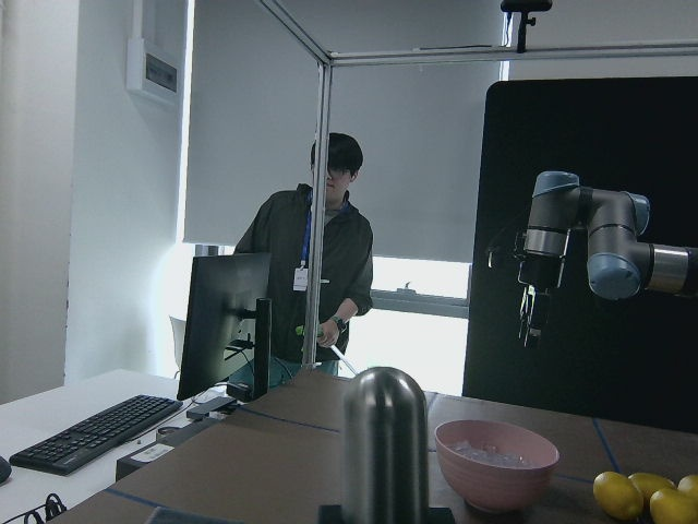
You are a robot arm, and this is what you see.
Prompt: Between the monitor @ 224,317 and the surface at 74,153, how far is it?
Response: Around 1.37 m.

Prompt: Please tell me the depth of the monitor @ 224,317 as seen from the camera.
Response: About 1.25 m from the camera.

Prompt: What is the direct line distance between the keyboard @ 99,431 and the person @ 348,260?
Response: approx 0.98 m

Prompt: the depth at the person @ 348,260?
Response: It's roughly 1.86 m from the lens.

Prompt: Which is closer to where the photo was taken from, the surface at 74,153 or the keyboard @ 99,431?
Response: It looks like the keyboard @ 99,431 is nearer.

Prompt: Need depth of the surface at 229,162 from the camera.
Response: About 2.89 m.

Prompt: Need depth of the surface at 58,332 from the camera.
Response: Somewhere near 2.17 m.

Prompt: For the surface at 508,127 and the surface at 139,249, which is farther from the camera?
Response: The surface at 139,249 lies farther out.

